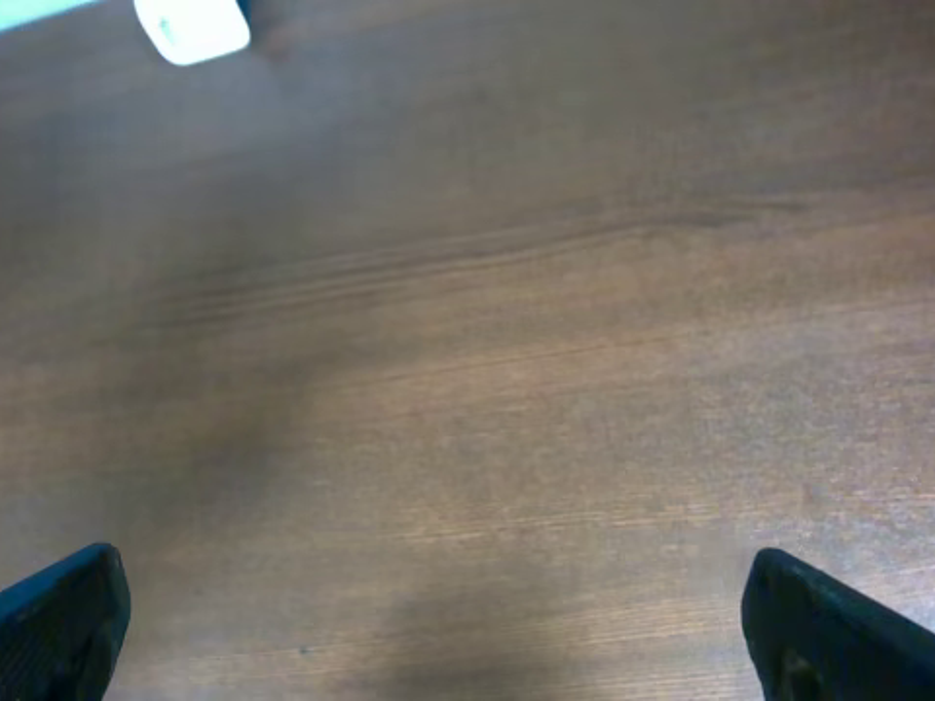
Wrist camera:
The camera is 39 cm above the table.
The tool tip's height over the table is 29 cm.
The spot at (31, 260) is 0 cm above the table.
